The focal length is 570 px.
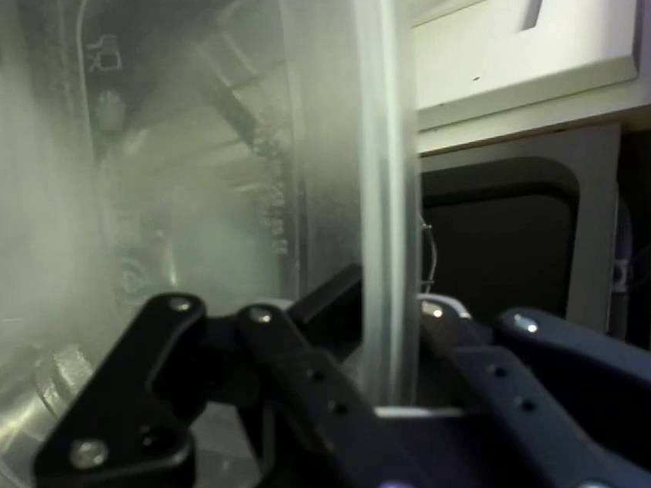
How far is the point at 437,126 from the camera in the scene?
1.578 ft

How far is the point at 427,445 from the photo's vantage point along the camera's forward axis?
80 mm

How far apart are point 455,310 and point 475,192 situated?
0.338m

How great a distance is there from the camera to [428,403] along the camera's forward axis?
12.8cm

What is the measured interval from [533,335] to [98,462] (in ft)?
0.286

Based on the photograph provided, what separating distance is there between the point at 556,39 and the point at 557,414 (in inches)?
16.54

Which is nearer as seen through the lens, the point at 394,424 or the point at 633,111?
the point at 394,424

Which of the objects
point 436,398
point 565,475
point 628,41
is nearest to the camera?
point 565,475

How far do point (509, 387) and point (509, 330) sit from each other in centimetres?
2.9

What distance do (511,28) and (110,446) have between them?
490 millimetres

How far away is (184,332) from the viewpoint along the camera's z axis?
116 mm

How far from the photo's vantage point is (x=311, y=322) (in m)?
0.128

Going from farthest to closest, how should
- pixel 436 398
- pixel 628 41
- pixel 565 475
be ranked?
pixel 628 41 → pixel 436 398 → pixel 565 475

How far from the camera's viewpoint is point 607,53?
0.412 m

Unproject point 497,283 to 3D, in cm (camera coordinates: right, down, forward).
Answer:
(12.1, 2.8, 42.4)

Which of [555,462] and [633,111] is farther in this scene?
[633,111]

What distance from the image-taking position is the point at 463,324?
5.07 inches

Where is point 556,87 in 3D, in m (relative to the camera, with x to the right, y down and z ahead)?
(0.166, -0.114, 0.434)

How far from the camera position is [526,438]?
84mm

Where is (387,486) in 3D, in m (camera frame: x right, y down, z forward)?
(0.007, 0.030, 0.072)

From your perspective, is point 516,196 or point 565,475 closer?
point 565,475

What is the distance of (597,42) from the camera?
42.2 cm
